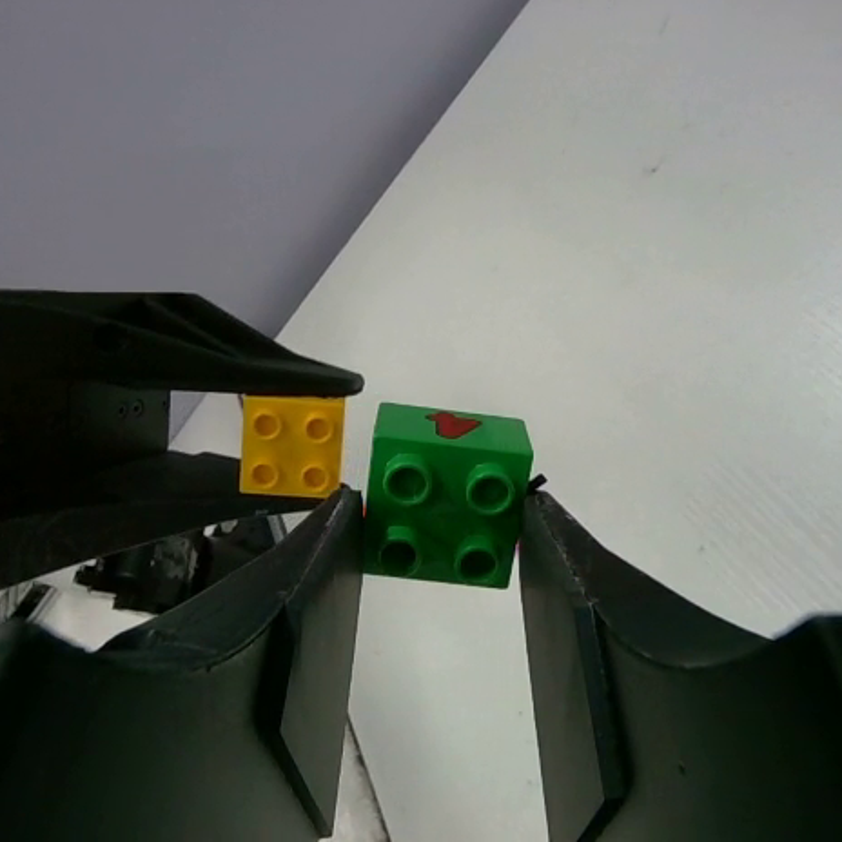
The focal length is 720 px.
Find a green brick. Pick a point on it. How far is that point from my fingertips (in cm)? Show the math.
Where the fingertips would meet: pixel (440, 504), depth ≈ 14.9 cm
Green brick: pixel (447, 498), depth ≈ 13.9 cm
Forward = object depth − fingertip depth = 13.9 − 14.9 = -1.0 cm
Right of the fingertips ≈ 0.1 cm
Down from the fingertips ≈ -0.2 cm
Straight-line distance = √(forward² + right² + down²) = √((-1.0)² + 0.1² + (-0.2)²) = 1.0 cm
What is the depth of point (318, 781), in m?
0.096
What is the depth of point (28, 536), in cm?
19.8
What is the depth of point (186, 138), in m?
0.672
